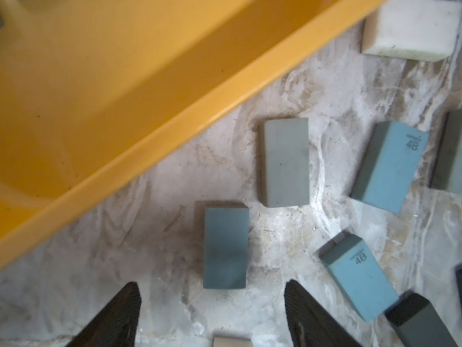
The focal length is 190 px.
If this camera image were flipped horizontally once, which side of the cream eraser at pixel 411,29 would the grey-blue eraser at pixel 226,221 be on: left or right?
Right
If a robot told to pick up whichever of the cream eraser at pixel 411,29 or the grey-blue eraser at pixel 226,221 is on the left grabbed the wrong one, which did it grab?
The cream eraser
On which side should I place a label so it stays clear of the blue eraser at pixel 398,142, left or right?
Left
